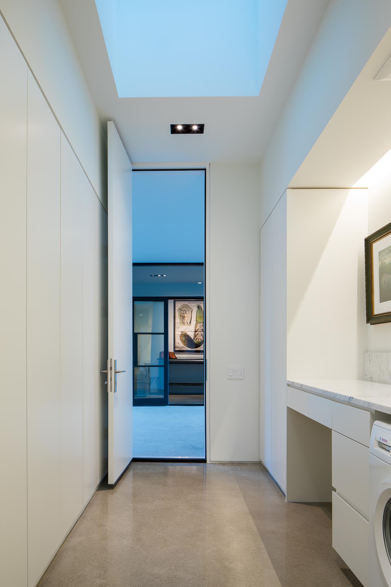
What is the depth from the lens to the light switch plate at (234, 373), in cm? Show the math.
Opposite edges: (226, 373), (243, 373)
Actual span across the view ≈ 14.8 cm
Apparent span = 243 − 226 = 17 px
Focal length ≈ 440 px
Distance = focal length × actual span / apparent span = 440 × 14.8 / 17 = 383.1 cm
